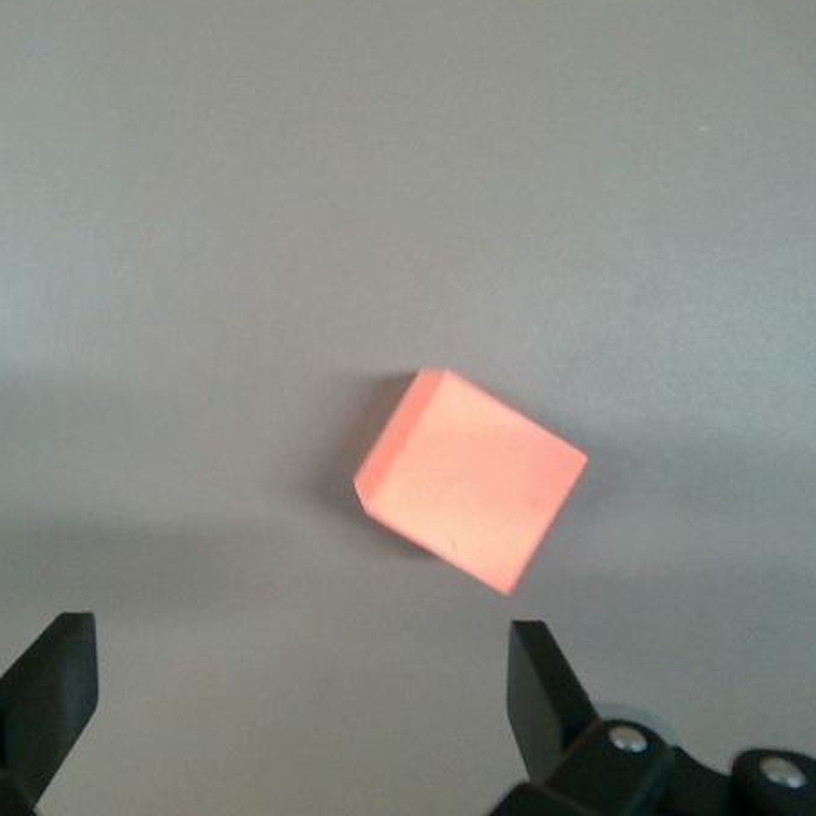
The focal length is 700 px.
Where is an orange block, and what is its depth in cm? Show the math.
Position in the image: (464, 476)
Edges: (425, 547), (509, 407)
Size in pixels = √((509 - 425)² + (547 - 407)²) = 163 px
Real size ≈ 5.9 cm
Depth = focal length × real size / size in pixels = 700 × 5.9 / 163 = 25.3 cm
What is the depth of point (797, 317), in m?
0.320
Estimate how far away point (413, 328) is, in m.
0.312
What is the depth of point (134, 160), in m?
0.305
